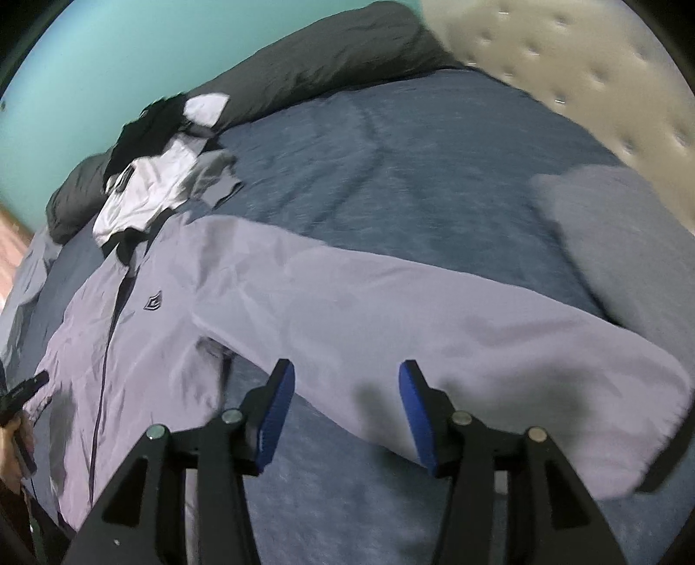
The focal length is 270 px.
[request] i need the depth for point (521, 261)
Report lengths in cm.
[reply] 21.6 cm from the camera.
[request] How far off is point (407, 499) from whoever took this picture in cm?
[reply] Looks like 14.6 cm.
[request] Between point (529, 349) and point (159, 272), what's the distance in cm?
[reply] Approximately 45.0 cm.
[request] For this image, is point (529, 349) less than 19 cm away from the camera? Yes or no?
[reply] yes
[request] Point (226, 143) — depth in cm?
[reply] 60.0 cm from the camera.
